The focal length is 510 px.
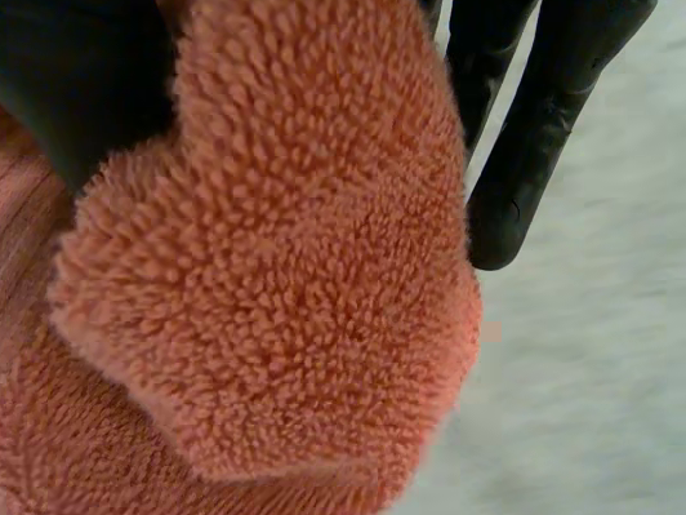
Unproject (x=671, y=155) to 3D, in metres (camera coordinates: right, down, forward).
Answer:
(0.307, -0.095, 0.478)

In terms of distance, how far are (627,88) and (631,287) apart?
0.201 metres

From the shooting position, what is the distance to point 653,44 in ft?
1.665

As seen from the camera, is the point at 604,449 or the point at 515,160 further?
the point at 604,449

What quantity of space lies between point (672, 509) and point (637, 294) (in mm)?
177

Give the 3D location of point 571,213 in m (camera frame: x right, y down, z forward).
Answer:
(0.223, -0.043, 0.498)

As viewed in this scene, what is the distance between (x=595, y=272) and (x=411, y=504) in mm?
280

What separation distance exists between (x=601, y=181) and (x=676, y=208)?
67 millimetres

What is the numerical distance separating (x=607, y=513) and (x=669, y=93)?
0.389 metres

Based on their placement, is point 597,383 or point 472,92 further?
point 597,383

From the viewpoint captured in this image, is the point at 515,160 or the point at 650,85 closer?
the point at 515,160

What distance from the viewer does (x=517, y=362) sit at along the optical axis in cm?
48.5

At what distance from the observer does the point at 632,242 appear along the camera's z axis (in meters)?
0.472

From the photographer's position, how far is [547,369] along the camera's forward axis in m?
0.474

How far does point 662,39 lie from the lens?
0.506m

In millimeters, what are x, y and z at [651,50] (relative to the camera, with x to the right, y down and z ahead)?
(307, -205, 507)

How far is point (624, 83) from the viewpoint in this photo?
50.9 cm

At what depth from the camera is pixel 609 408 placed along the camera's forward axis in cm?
44.8

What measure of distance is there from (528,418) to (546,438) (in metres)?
0.022

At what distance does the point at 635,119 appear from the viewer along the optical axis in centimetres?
49.7

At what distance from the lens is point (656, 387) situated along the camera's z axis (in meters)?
0.439
